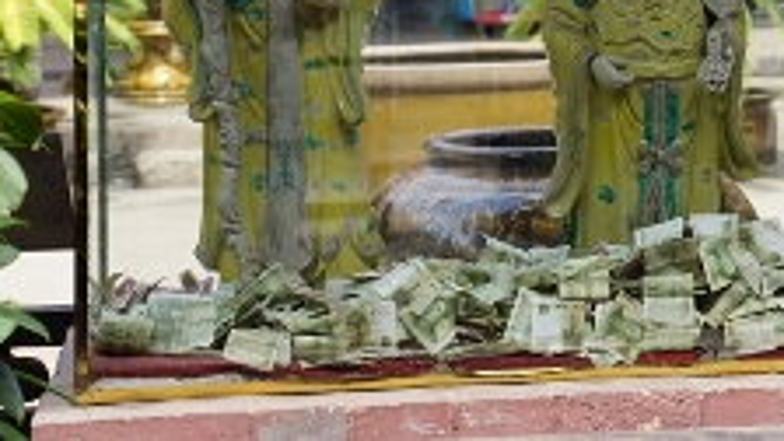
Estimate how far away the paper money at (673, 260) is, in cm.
394.0
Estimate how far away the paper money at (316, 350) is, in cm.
371.0
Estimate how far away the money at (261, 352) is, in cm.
369.0
